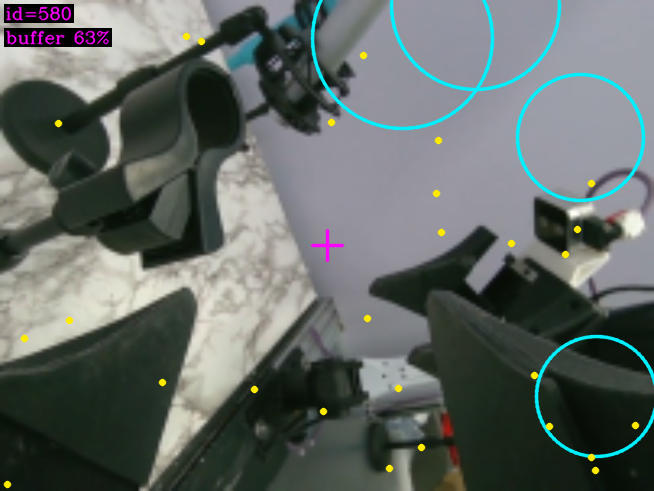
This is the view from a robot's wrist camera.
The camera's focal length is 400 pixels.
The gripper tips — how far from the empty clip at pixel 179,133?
about 86 mm
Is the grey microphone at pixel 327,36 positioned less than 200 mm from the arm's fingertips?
no
